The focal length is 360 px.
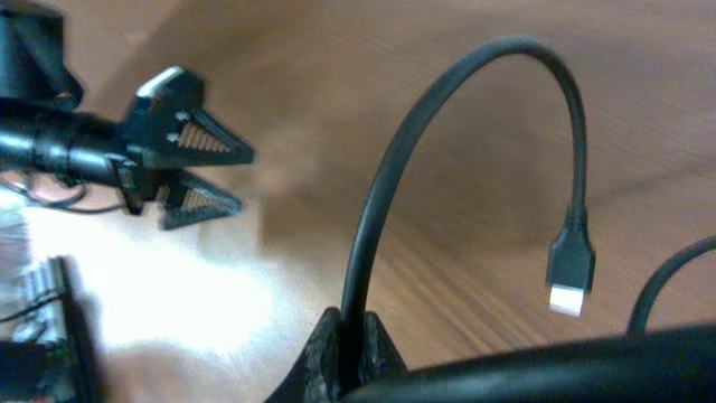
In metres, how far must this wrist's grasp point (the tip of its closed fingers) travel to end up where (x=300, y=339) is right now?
0.248

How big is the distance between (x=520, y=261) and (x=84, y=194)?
26.43 inches

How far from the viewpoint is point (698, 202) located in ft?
0.781

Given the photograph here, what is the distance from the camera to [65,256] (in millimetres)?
550

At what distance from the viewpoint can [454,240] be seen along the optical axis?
299 mm

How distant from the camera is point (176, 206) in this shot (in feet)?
1.183

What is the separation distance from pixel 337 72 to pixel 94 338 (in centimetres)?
44.5

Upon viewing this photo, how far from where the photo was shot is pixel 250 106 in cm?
50.2

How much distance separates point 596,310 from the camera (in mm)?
237

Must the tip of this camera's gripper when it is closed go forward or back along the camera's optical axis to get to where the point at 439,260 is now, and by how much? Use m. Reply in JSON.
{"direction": "forward", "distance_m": 0.203}

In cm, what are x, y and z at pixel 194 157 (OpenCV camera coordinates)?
(-12.4, -3.3, 27.9)

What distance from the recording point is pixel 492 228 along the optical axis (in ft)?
0.948

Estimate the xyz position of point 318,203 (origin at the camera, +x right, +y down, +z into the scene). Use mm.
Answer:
(-38, 3, 378)

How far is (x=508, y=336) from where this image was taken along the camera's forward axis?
253 mm

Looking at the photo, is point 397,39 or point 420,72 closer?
point 420,72

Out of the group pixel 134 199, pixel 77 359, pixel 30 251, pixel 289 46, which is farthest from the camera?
pixel 30 251

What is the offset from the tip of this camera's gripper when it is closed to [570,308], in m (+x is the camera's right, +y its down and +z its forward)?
(0.146, 0.039, 0.149)

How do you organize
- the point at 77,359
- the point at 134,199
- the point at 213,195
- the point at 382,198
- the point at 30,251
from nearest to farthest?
the point at 382,198, the point at 134,199, the point at 213,195, the point at 77,359, the point at 30,251

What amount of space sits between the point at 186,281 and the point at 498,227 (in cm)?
34.0

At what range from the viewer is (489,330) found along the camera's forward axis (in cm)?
25.9

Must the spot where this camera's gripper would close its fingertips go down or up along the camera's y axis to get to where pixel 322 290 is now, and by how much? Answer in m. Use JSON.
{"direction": "down", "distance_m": 0.048}

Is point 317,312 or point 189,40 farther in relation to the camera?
point 189,40

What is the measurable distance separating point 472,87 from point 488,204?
0.126 meters

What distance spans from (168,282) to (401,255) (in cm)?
28.8

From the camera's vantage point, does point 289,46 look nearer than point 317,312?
No

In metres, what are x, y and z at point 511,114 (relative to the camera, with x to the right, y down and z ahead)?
(0.140, -0.076, 0.323)

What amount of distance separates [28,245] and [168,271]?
381 millimetres
